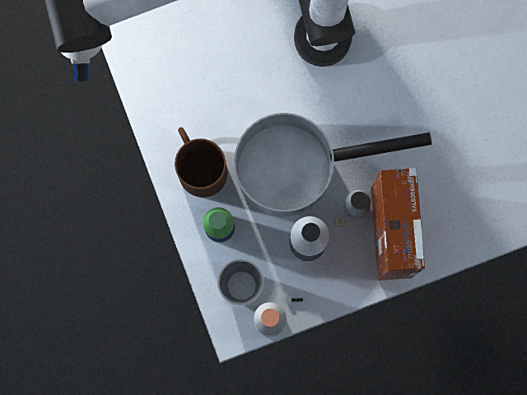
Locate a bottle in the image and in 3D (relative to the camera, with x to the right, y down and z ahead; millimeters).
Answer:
[309,239], at (74, 67, 2380)

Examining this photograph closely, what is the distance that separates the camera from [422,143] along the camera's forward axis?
8.134ft

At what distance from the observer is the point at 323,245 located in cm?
243.0

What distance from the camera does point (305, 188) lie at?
101.87 inches

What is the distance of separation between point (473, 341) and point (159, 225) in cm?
77.7

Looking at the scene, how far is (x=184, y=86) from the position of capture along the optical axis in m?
2.62

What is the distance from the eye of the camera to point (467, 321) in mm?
3426

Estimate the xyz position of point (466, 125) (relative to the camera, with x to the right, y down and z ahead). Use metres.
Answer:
(0.358, -0.127, 2.605)

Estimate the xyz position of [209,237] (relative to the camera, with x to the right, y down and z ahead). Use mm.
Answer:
(-93, 69, 2544)

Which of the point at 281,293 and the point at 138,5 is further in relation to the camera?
the point at 281,293

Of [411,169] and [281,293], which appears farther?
[281,293]

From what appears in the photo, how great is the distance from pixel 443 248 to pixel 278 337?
0.33 meters

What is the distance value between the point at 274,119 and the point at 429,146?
28.2 centimetres

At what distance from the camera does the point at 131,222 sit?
11.343 ft

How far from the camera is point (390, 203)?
7.755ft

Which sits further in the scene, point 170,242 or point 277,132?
point 170,242

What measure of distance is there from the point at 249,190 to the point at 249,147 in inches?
2.99

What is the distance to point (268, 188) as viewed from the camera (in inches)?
101.88
